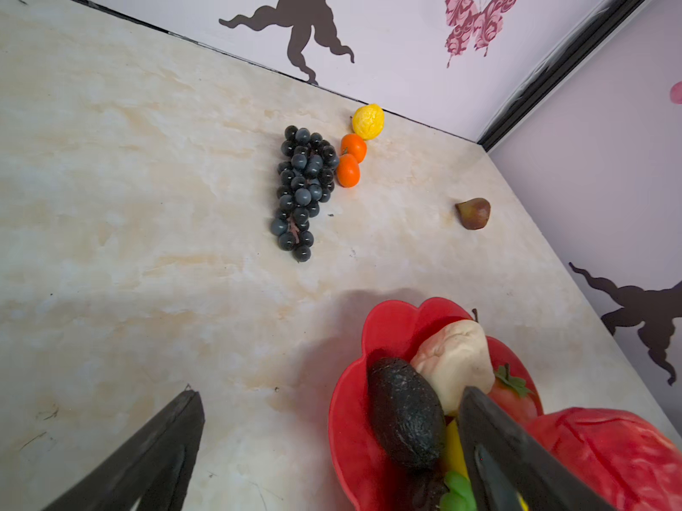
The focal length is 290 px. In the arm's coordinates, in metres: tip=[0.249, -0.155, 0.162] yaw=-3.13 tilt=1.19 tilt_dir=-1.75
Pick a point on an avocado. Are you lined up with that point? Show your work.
Avocado: at (406, 417)
Spot straight below the gripper: (235, 453)
Error right in the picture ≈ 0.116 m
Error up in the picture ≈ 0.021 m
Picture right, in the arm's axes = (cos(yaw), sin(yaw)) = (cos(-3.13), sin(-3.13)) = (-1.000, -0.012)
Picture up, in the arm's axes = (-sin(yaw), cos(yaw)) = (0.012, -1.000)
Move = error right · picture right + error up · picture up = 0.116 · (-1.000, -0.012) + 0.021 · (0.012, -1.000) = (-0.116, -0.022) m
Target = tip + move = (0.249, -0.155) + (-0.116, -0.022) = (0.133, -0.177) m
Length of the move = √((-0.116)² + (-0.022)²) = 0.118 m
Lined up (within 0.02 m)? 0.118 ≥ 0.02, so no
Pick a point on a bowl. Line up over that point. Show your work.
Bowl: at (398, 325)
Spot straight below the gripper: (235, 453)
Error right in the picture ≈ 0.132 m
Error up in the picture ≈ 0.099 m
Picture right, in the arm's axes = (cos(yaw), sin(yaw)) = (cos(-3.13), sin(-3.13)) = (-1.000, -0.012)
Picture up, in the arm's axes = (-sin(yaw), cos(yaw)) = (0.012, -1.000)
Move = error right · picture right + error up · picture up = 0.132 · (-1.000, -0.012) + 0.099 · (0.012, -1.000) = (-0.131, -0.101) m
Target = tip + move = (0.249, -0.155) + (-0.131, -0.101) = (0.118, -0.256) m
Length of the move = √((-0.131)² + (-0.101)²) = 0.165 m
Lined up before the move (within 0.02 m)? 0.165 ≥ 0.02, so no
